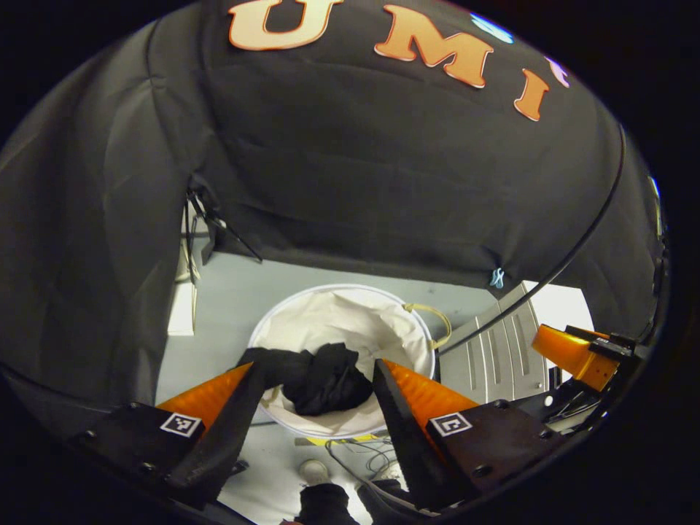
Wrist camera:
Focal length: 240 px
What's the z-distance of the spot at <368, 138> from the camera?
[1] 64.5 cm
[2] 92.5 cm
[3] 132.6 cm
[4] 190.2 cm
1

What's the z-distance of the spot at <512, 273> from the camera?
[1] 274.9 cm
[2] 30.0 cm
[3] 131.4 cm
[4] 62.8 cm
3

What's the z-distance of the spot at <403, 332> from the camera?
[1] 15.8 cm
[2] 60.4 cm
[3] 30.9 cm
2

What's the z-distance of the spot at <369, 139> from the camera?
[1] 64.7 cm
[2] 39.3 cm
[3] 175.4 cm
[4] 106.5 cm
1

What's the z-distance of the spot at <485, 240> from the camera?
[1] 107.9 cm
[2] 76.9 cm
1

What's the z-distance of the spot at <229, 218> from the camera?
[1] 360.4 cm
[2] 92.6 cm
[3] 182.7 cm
2

